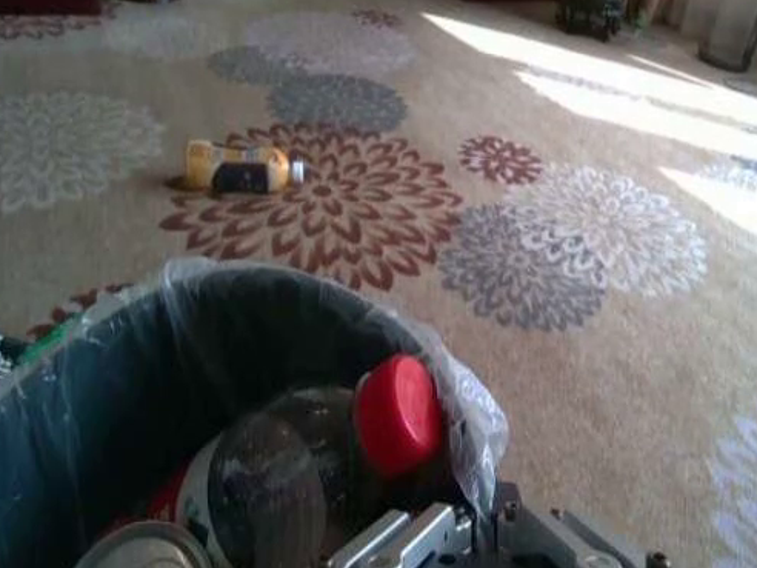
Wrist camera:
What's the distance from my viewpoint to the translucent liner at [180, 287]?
217 mm.

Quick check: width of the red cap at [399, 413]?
30 mm.

